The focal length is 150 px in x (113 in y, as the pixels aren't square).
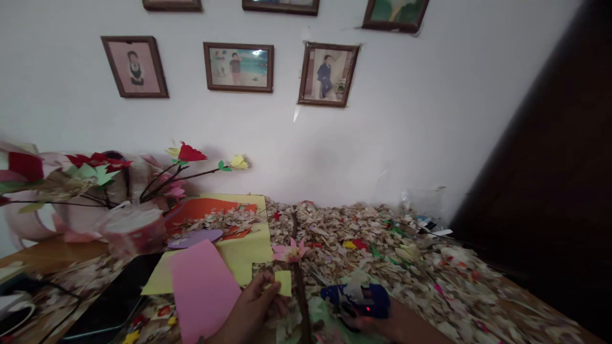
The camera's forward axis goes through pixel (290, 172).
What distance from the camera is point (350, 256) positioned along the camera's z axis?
412mm

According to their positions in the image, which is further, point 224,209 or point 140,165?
point 224,209

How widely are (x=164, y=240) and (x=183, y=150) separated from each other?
327 mm

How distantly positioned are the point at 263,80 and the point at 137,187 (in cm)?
55.7

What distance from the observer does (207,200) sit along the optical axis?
23.57 inches

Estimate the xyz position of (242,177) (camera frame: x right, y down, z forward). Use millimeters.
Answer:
(-188, 28, 598)

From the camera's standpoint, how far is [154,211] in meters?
0.368

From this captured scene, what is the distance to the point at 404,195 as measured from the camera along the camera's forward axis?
0.589 m

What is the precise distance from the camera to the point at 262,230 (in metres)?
0.463

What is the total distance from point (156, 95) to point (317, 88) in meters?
0.493

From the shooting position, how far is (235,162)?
20.37 inches

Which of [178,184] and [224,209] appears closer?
[178,184]

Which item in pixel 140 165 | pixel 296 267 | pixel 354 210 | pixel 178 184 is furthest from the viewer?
pixel 354 210

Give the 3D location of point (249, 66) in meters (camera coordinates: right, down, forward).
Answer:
(-0.120, -0.407, 0.443)

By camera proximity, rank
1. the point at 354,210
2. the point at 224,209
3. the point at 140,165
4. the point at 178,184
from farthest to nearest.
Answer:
1. the point at 354,210
2. the point at 224,209
3. the point at 178,184
4. the point at 140,165

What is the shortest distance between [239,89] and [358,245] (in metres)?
0.720

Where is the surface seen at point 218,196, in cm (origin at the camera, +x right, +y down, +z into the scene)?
(-28.8, 13.4, 61.0)

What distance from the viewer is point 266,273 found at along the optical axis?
0.282 meters

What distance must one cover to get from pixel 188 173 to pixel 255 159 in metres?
0.265

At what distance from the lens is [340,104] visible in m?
0.477

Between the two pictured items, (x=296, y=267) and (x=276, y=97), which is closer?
(x=296, y=267)

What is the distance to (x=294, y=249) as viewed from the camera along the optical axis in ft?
1.262

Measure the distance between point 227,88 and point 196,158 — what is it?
0.306 meters
